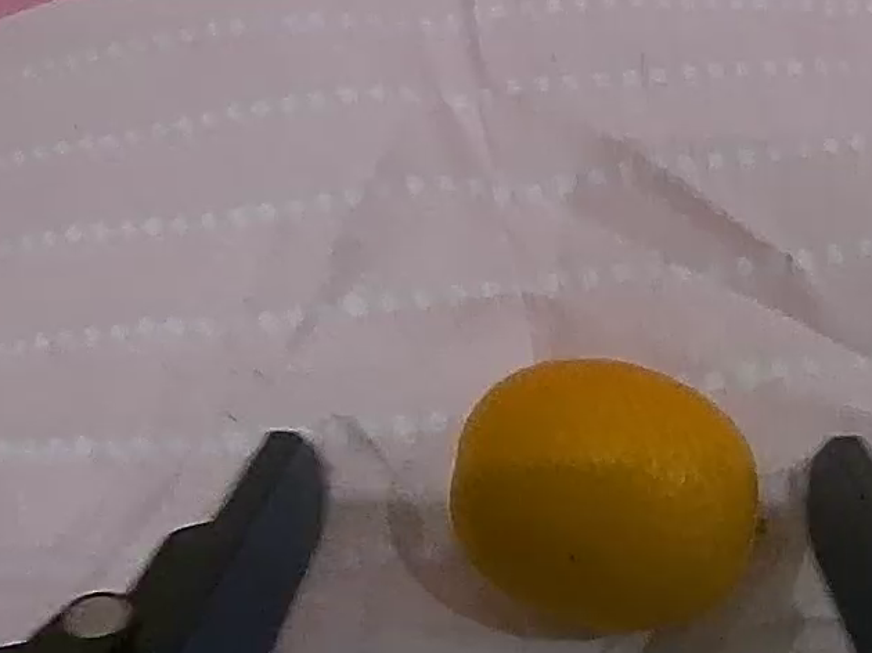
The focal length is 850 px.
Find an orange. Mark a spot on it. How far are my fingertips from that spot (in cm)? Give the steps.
Where the fingertips would meet: at (557, 440), depth ≈ 13.1 cm
Orange: at (600, 480), depth ≈ 9.5 cm
Ahead = object depth - fingertip depth = 9.5 - 13.1 = -3.6 cm
Right of the fingertips ≈ 0.5 cm
Down from the fingertips ≈ -0.4 cm
Total distance = √(ahead² + right² + down²) = √((-3.6)² + 0.5² + (-0.4)²) = 3.7 cm
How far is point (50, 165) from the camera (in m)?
0.14
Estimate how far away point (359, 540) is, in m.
0.12
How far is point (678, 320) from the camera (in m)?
0.14
